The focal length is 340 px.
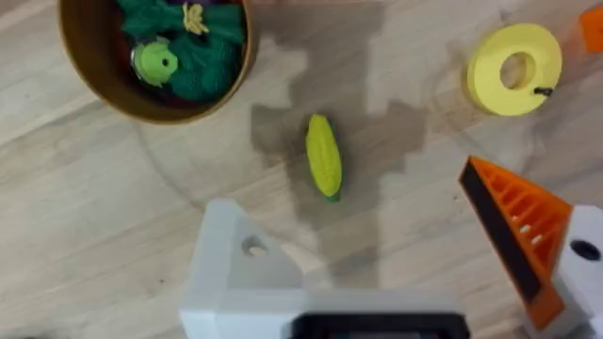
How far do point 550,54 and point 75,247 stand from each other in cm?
54.1

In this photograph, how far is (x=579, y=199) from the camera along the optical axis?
396mm

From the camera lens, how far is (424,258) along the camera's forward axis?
1.317 feet

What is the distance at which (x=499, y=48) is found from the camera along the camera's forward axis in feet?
1.12

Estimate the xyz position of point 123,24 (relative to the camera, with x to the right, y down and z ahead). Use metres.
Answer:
(-0.156, -0.133, 0.306)

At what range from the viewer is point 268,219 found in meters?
0.39

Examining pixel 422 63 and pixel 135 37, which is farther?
pixel 422 63

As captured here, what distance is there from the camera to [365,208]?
1.278 ft

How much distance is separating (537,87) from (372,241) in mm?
236

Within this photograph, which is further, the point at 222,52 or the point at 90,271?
the point at 90,271

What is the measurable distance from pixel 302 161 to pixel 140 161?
176 mm

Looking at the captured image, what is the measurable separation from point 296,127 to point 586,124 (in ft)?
1.06

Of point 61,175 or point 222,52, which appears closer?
point 222,52

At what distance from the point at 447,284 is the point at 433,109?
207 millimetres

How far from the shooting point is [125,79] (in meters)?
0.32

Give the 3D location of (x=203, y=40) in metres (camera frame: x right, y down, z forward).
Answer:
(-0.085, -0.119, 0.308)

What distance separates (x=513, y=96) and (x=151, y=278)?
1.446 feet

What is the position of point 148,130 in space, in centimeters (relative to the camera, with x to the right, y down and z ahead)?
(-16.1, -4.6, 36.8)

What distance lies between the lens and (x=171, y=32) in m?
0.31

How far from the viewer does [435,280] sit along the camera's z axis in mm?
406

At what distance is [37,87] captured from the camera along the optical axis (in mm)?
358
